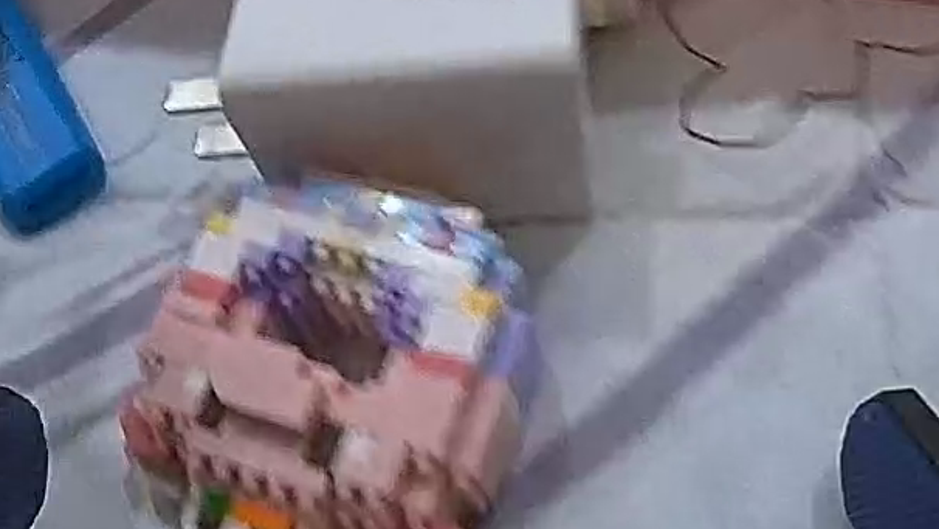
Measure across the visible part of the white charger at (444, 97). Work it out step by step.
True size: about 5.0 cm
Endpoints: (227, 119), (589, 83)
Size in the image = sqrt((589 - 227)^2 + (119 - 83)^2) = 364 px
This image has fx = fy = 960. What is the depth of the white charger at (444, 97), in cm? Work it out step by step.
Distance from the camera = focal length * true size / size in the image = 960 * 5.0 / 364 = 13.2 cm
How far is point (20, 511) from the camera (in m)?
0.10
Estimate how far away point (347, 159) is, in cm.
13.4
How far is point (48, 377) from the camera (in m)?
0.14
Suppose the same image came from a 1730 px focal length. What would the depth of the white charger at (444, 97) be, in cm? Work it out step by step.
Distance from the camera = focal length * true size / size in the image = 1730 * 5.0 / 364 = 23.8 cm
